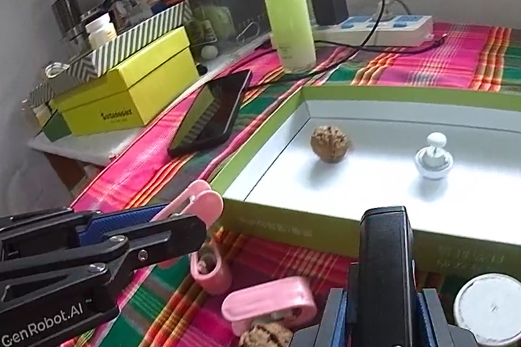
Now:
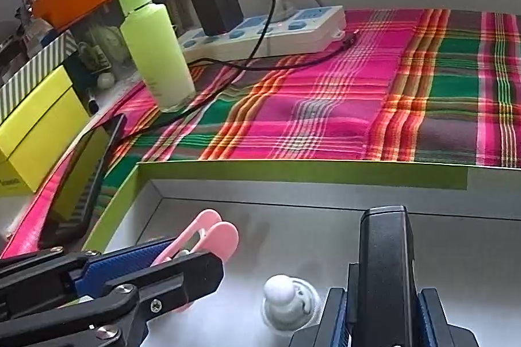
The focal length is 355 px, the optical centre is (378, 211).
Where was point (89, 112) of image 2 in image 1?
[198, 72]
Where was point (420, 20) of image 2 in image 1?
[489, 33]
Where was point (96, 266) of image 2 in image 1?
moved
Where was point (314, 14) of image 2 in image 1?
[411, 19]
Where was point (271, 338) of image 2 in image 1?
[416, 184]
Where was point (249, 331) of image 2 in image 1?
[399, 181]
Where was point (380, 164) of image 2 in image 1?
[487, 92]
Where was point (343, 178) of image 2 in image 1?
[462, 101]
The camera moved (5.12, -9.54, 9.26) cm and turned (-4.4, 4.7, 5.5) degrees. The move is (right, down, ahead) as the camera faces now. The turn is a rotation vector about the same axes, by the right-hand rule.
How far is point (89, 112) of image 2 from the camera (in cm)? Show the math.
Match in image 1: (198, 72)
Lens distortion: too large to triangulate
Depth by eye ≈ 36.9 cm
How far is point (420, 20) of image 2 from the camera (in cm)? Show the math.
Match in image 1: (489, 33)
Lens distortion: too large to triangulate
Depth by eye ≈ 34.7 cm
